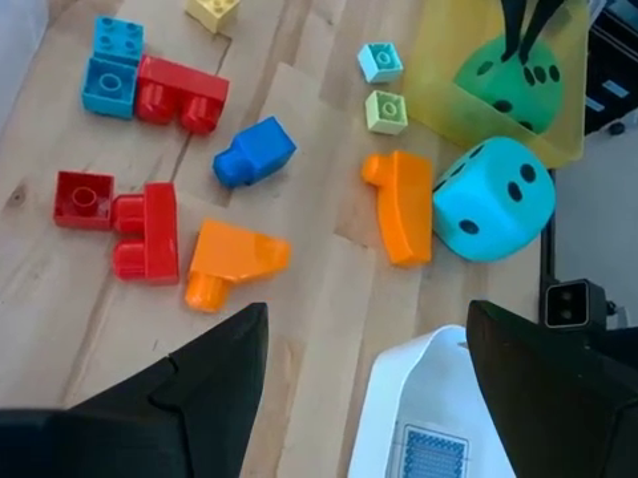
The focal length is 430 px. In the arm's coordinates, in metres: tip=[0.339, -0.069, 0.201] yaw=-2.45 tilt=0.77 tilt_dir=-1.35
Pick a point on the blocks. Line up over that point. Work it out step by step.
Blocks: at (156, 233)
Spot straight below the gripper: (222, 361)
Gap right in the image ≈ -0.053 m
Gap up in the image ≈ 0.076 m
Image right, in the arm's axes = (cos(yaw), sin(yaw)) = (cos(-2.45), sin(-2.45)) = (-0.770, -0.638)
Image up, in the arm's axes = (-sin(yaw), cos(yaw)) = (0.638, -0.770)
Move = gap right · image right + gap up · image up = -0.053 · (-0.770, -0.638) + 0.076 · (0.638, -0.770) = (0.089, -0.025) m
Target = tip + move = (0.339, -0.069) + (0.089, -0.025) = (0.428, -0.094) m
Length of the move = √(0.089² + (-0.025)²) = 0.092 m
Lined up to begin with (within 0.02 m)? 0.092 ≥ 0.02, so no
